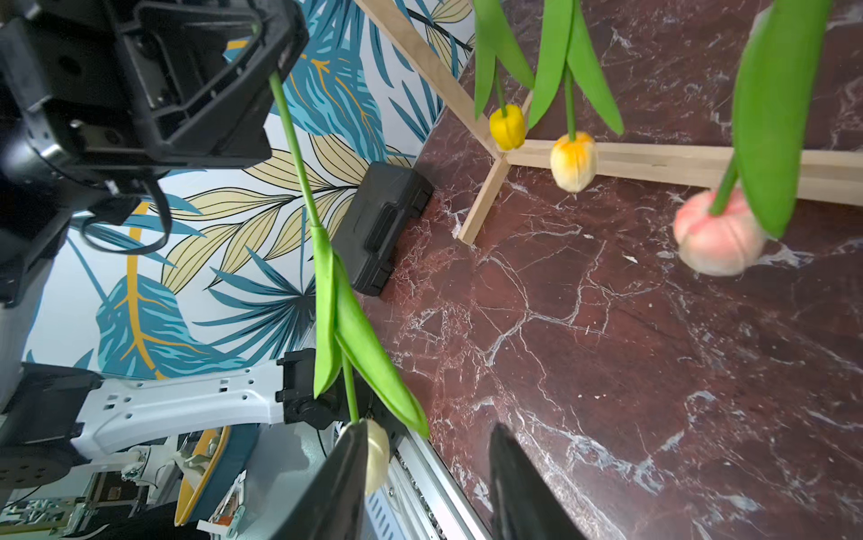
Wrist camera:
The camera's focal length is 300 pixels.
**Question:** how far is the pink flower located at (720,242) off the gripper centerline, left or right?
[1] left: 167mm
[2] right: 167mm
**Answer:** [2] right: 167mm

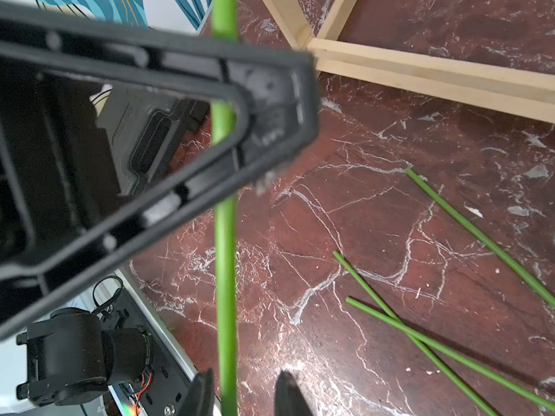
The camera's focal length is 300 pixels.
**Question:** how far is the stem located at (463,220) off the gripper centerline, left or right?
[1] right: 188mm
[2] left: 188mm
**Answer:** [1] right: 188mm

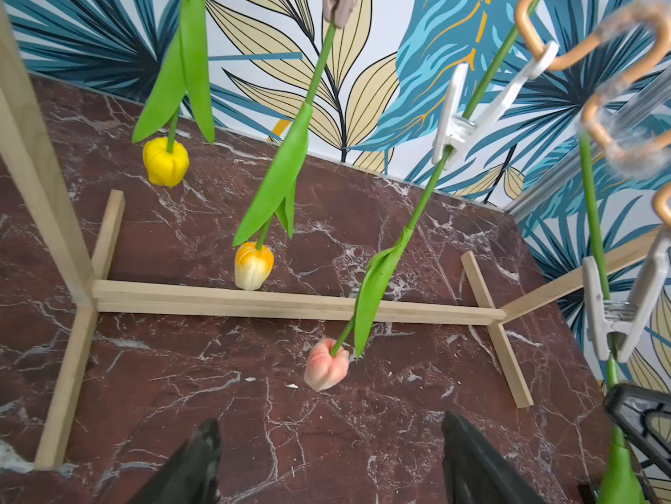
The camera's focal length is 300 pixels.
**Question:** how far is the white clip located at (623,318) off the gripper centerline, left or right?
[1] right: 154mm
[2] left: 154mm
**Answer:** [1] right: 154mm

